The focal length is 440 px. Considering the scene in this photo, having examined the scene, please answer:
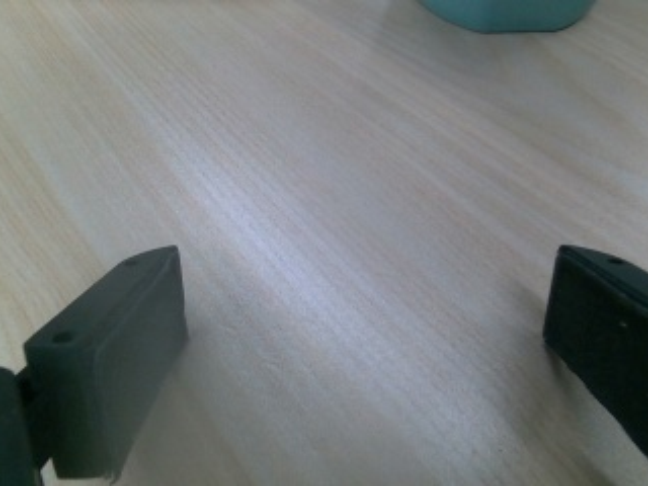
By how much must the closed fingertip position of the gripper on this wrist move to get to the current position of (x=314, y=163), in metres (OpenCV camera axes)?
(-0.012, -0.029, 0.012)

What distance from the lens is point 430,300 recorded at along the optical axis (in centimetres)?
10.5

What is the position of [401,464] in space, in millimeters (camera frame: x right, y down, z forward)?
(16, 45, 88)

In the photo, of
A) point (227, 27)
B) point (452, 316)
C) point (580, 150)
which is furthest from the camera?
point (227, 27)

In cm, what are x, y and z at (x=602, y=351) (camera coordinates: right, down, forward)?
(4.7, 1.8, 7.3)

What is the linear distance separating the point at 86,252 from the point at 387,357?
80 millimetres

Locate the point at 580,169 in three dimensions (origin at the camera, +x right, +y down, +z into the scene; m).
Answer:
(0.072, -0.021, 0.122)

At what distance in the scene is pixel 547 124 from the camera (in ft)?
0.427

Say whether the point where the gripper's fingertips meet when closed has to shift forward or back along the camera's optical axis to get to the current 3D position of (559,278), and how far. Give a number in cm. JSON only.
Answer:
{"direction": "back", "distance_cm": 3.0}

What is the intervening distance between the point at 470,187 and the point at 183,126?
8.6cm

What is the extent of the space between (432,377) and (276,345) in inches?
1.39

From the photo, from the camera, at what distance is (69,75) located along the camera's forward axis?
0.143 metres

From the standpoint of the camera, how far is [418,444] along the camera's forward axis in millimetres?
90

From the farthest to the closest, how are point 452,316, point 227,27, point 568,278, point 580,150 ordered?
point 227,27
point 580,150
point 452,316
point 568,278

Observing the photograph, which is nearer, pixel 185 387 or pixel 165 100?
pixel 185 387

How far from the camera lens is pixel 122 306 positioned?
6.7 cm

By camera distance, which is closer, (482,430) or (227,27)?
(482,430)

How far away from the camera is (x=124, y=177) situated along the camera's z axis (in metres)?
0.123

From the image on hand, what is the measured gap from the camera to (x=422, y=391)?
0.095m

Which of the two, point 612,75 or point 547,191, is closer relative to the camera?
point 547,191

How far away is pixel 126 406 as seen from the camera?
6.6 centimetres

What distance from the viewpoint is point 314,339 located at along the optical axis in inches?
3.98

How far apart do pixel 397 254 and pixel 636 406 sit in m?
0.057

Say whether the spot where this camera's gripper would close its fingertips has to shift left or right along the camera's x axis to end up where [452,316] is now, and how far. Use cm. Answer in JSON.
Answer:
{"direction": "right", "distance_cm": 2.1}

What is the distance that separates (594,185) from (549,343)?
0.164 ft

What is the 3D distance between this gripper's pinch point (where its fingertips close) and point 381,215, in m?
0.015

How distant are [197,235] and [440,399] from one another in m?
0.071
